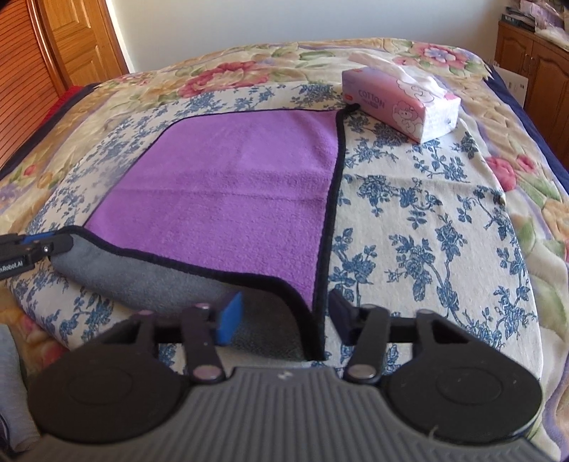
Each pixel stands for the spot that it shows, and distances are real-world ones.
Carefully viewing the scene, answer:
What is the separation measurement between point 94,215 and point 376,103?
38.7 centimetres

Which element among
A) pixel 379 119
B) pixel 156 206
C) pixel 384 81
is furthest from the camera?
pixel 379 119

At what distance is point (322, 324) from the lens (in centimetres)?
15.5

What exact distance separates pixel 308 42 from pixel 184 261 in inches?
30.56

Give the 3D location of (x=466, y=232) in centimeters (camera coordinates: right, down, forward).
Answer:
(15.9, 0.0, 19.3)

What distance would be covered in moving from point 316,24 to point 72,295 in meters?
1.618

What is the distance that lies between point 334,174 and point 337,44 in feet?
2.134

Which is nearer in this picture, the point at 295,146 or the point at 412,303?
the point at 412,303

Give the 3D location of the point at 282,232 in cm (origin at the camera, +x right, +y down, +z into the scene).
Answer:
(-0.3, 0.0, 21.2)

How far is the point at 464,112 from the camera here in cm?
37.1

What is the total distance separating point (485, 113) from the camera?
364 millimetres

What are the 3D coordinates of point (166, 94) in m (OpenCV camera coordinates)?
(-0.321, -0.373, 0.585)

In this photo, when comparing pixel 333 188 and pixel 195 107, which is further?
pixel 195 107

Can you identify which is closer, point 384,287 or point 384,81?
point 384,287

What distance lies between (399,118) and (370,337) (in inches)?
11.61

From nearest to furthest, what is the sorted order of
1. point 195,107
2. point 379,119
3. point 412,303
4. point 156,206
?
point 412,303
point 156,206
point 379,119
point 195,107

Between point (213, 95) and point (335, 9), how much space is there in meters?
1.211

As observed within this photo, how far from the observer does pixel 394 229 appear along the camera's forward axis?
0.675ft

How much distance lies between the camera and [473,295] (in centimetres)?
15.7

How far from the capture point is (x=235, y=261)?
199 mm

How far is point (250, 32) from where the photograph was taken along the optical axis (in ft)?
4.061

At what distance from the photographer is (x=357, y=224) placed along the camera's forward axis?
0.700 ft

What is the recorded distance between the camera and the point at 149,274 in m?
0.190
